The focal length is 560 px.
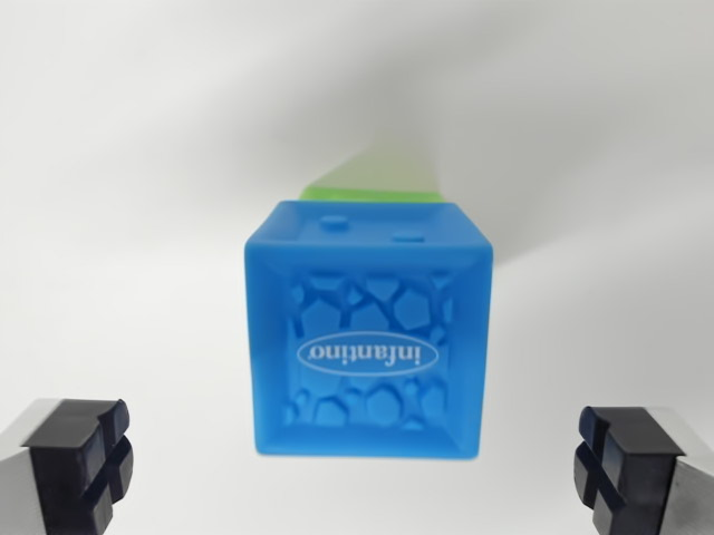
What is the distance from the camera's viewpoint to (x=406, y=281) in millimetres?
124

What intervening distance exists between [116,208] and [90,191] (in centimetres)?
1.1

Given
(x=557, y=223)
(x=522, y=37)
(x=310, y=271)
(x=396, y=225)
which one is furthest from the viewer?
(x=557, y=223)

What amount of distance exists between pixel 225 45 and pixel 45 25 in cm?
6.5

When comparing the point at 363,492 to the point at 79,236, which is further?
the point at 363,492

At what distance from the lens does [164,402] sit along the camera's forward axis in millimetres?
249

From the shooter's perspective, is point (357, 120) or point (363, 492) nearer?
point (357, 120)

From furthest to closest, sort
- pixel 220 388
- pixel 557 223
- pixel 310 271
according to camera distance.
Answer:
pixel 220 388 > pixel 557 223 > pixel 310 271

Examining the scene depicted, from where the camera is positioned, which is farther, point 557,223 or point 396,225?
point 557,223

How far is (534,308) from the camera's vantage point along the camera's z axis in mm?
234

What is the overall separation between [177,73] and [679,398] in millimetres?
244

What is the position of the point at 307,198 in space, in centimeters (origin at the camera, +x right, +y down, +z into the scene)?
(-2.3, -2.7, 21.9)

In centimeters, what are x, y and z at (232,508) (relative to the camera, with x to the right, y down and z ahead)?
(-6.3, 11.2, 26.6)

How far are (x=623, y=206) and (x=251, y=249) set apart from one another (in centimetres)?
16.1

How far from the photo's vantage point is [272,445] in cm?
13.4

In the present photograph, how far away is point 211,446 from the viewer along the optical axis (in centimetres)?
25.6

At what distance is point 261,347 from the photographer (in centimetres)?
12.7

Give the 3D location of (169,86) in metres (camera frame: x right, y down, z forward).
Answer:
(-0.072, -0.067, 0.209)

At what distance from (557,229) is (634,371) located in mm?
74

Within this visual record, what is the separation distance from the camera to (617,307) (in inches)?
9.19

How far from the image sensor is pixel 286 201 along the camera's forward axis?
216mm

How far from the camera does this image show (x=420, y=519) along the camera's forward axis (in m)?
0.267
